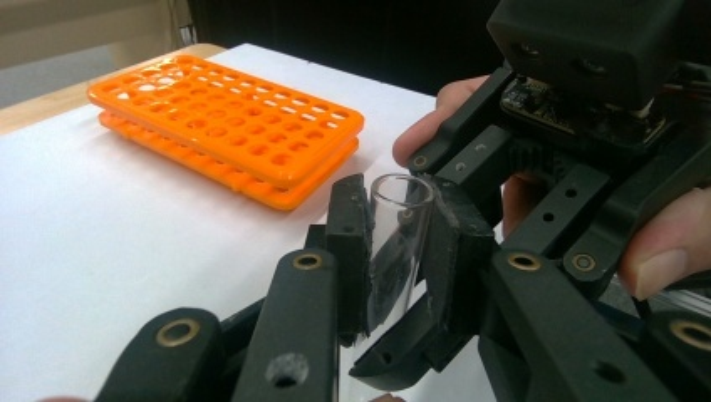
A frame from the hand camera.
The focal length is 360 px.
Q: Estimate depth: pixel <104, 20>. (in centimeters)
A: Roughly 140.7 centimeters.
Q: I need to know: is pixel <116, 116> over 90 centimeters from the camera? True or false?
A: false
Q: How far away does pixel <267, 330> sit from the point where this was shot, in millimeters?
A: 56 millimeters or so.
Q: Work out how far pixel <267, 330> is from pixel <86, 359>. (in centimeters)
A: 21.1 centimeters or so.
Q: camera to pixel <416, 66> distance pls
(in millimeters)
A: Roughly 1059 millimeters.
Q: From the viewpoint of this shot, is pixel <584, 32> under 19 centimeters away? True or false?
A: true
